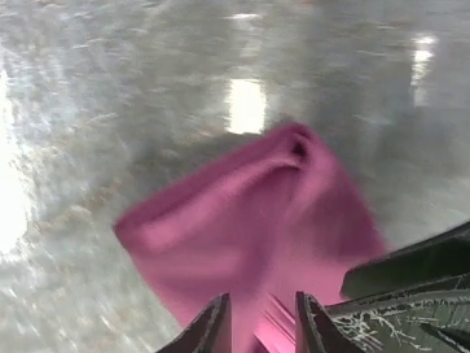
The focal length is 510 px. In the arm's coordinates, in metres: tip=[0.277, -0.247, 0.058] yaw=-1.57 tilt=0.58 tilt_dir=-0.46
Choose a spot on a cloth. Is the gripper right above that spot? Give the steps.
Cloth: at (269, 222)
Going straight down, the gripper lands at: (226, 248)
Offset right in the picture ≈ 0.017 m
Offset up in the picture ≈ 0.009 m
Picture right, in the arm's axes = (cos(yaw), sin(yaw)) = (cos(-1.57), sin(-1.57)) = (0.001, -1.000)
Picture up, in the arm's axes = (-sin(yaw), cos(yaw)) = (1.000, 0.001)
Move = offset right * picture right + offset up * picture up = 0.017 * (0.001, -1.000) + 0.009 * (1.000, 0.001) = (0.009, -0.017) m
New position = tip + move = (0.277, -0.247) + (0.009, -0.017) = (0.286, -0.264) m
Length of the move = sqrt(0.009^2 + (-0.017)^2) = 0.019 m
Lined up (within 0.02 m)? 0.019 < 0.02, so yes
